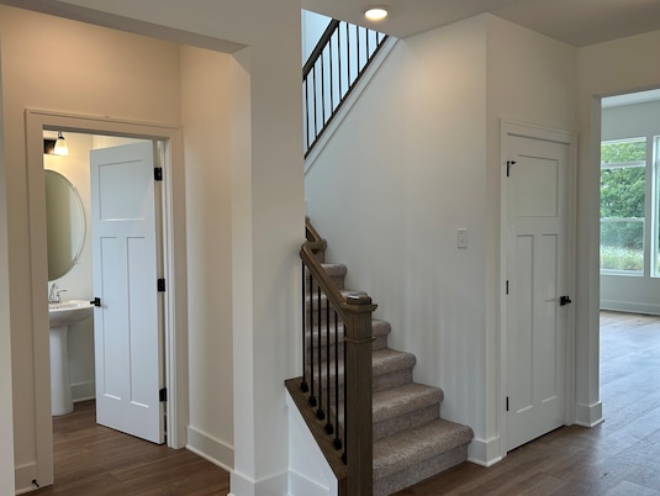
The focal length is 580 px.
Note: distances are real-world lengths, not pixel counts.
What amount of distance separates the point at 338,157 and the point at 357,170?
9.3 inches

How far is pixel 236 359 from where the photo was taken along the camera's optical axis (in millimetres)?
3084

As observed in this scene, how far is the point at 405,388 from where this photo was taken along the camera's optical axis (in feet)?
12.4

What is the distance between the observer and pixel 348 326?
277cm

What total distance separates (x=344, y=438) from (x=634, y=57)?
3153 mm

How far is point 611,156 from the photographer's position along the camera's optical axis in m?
9.36

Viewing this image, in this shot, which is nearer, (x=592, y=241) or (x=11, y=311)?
(x=11, y=311)

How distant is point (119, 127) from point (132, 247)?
2.87ft

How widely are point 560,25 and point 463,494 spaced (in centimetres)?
290

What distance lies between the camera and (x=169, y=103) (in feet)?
12.6

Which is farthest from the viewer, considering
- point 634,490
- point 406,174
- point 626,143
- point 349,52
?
point 626,143

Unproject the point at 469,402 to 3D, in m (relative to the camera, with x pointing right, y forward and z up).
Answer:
(0.87, 3.60, -0.97)

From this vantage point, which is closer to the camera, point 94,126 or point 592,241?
point 94,126

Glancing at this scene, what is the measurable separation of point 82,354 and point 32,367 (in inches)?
68.5

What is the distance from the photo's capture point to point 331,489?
9.39ft

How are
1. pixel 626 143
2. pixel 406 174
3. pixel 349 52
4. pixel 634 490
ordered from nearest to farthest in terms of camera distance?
1. pixel 634 490
2. pixel 406 174
3. pixel 349 52
4. pixel 626 143

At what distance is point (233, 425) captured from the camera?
3402 mm

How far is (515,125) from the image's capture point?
3636 mm

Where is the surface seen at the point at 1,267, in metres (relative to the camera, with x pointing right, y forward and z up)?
(-1.26, 2.22, -0.07)

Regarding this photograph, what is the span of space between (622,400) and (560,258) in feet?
5.15

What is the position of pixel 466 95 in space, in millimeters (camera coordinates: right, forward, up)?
(841, 3529, 935)

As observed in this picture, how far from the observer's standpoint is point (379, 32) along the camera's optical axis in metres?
3.94
